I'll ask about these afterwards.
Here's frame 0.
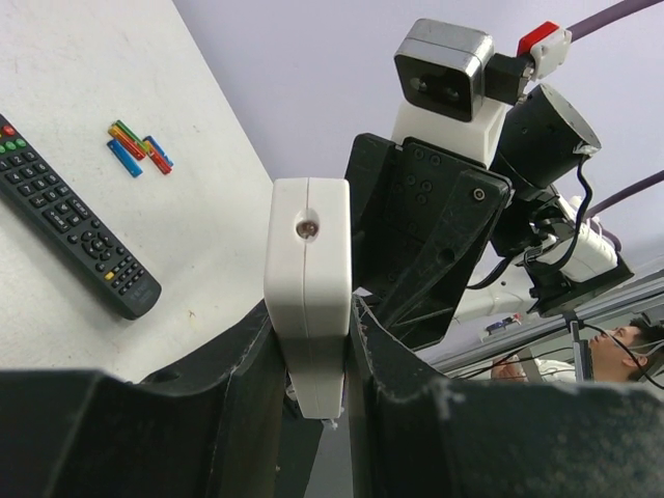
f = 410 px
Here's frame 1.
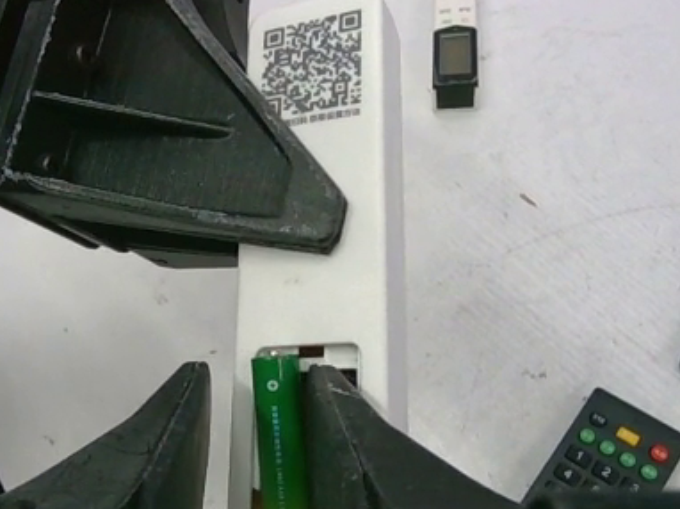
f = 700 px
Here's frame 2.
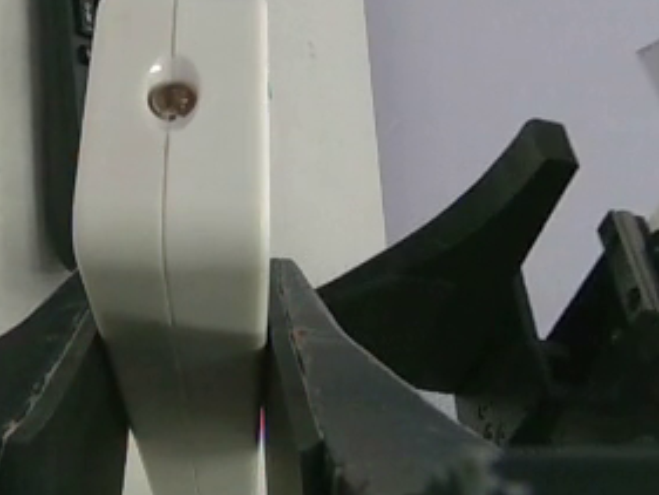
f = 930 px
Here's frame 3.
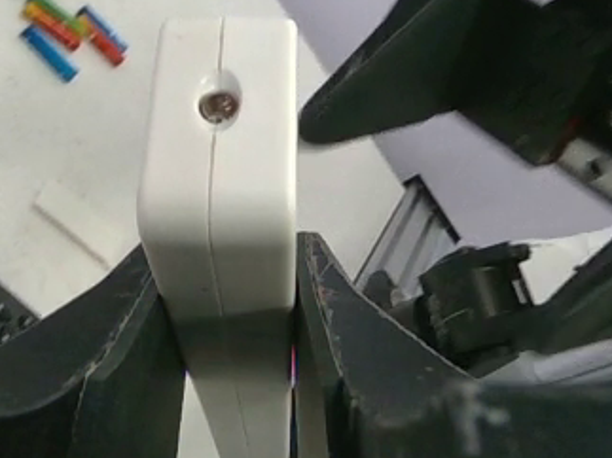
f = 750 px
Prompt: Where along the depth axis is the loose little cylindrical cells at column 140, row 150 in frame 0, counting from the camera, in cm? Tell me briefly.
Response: I'd estimate 44.9 cm.

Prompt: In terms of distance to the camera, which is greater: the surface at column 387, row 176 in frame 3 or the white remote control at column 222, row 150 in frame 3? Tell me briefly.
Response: The surface at column 387, row 176 in frame 3 is further away.

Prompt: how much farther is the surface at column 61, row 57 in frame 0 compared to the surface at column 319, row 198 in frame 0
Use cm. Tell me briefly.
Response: Depth difference is 30.5 cm.

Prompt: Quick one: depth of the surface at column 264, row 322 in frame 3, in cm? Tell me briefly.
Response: Estimated at 11.4 cm.

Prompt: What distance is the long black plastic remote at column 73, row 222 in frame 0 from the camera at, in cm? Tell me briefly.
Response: That's 31.0 cm.

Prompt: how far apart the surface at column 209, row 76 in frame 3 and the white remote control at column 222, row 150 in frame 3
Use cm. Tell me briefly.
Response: It's about 1.1 cm.

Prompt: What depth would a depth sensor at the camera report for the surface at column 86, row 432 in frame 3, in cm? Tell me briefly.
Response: The surface at column 86, row 432 in frame 3 sits about 6.5 cm away.

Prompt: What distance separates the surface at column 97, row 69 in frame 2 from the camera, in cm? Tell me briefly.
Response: Depth: 9.7 cm.

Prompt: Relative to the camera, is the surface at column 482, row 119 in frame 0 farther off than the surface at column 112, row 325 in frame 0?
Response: no

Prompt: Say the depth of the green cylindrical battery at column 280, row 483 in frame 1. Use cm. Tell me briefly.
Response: Somewhere near 14.1 cm.

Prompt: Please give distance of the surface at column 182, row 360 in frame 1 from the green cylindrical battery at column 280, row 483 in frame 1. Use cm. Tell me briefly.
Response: ~27.8 cm

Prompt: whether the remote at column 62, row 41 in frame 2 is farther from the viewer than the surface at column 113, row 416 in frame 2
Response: yes

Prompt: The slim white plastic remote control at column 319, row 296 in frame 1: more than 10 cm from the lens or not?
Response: yes

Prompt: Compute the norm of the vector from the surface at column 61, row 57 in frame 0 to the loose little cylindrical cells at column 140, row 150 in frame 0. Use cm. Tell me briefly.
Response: Estimated: 11.4 cm.

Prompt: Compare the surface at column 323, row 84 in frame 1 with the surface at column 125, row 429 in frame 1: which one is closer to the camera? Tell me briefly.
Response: The surface at column 125, row 429 in frame 1, I think.

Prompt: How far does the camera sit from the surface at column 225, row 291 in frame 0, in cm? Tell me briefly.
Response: Somewhere near 49.8 cm.

